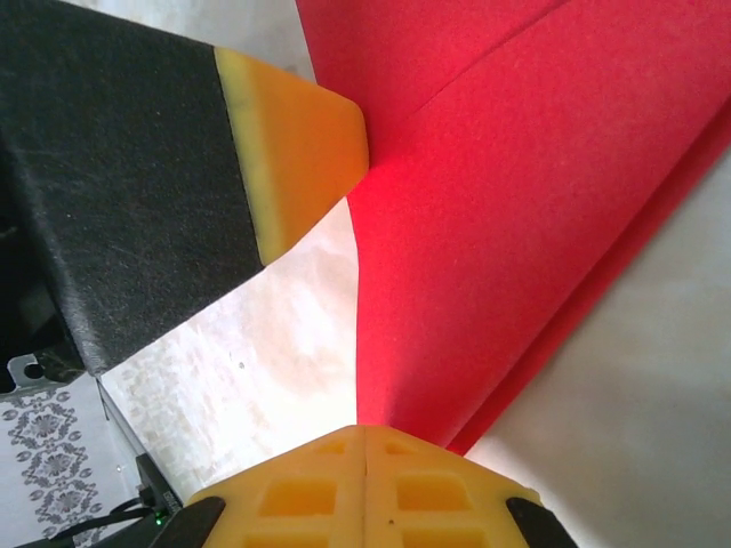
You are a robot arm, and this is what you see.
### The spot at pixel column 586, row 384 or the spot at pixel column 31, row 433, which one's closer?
spot at pixel column 586, row 384

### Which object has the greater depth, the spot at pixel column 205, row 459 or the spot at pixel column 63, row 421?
spot at pixel column 63, row 421

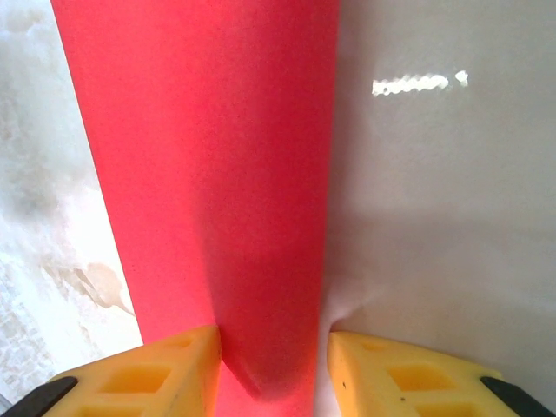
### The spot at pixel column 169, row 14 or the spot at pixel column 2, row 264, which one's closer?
spot at pixel column 169, row 14

